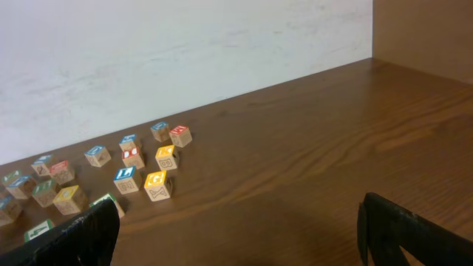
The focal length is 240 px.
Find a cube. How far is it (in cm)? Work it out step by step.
Location: (127, 179)
Edge pixels: (125, 168), (131, 192)
Apparent size = √((131 − 125)² + (192 − 168)²) = 25 px
Physical size ≈ 4.0 cm
Distance = focal length × physical size / apparent size = 240 × 4.0 / 25 = 38.4 cm
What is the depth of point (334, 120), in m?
0.443
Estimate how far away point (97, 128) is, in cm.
58.7
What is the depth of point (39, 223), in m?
0.367
